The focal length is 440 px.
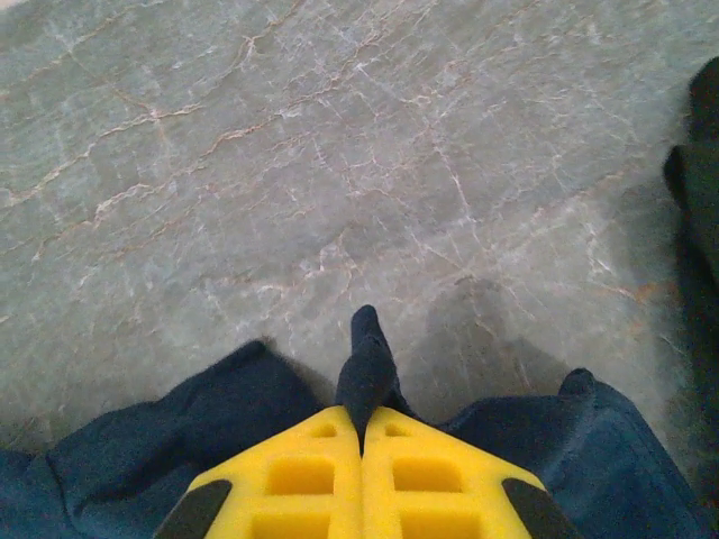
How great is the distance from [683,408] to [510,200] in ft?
0.36

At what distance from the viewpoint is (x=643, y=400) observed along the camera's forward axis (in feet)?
0.59

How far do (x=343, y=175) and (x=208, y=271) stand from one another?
88mm

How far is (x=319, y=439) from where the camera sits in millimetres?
76

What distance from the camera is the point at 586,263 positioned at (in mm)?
191

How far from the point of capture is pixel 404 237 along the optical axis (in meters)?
0.21

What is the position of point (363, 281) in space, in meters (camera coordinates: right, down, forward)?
(0.000, 0.007, 0.213)

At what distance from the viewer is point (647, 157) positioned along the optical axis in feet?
0.62

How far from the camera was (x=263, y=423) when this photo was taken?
20.8 cm

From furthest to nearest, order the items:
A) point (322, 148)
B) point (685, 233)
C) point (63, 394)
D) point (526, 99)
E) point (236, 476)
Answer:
point (63, 394)
point (322, 148)
point (526, 99)
point (685, 233)
point (236, 476)

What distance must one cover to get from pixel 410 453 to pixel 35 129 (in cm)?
31.2

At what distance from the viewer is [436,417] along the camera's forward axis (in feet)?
0.65

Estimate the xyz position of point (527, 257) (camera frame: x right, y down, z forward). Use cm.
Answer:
(7.3, -0.4, 19.6)

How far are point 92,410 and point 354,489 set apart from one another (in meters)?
0.24

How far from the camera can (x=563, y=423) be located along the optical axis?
0.557 ft

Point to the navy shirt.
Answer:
[366,364]

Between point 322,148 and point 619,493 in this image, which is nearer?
point 619,493

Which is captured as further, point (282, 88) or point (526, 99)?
point (282, 88)
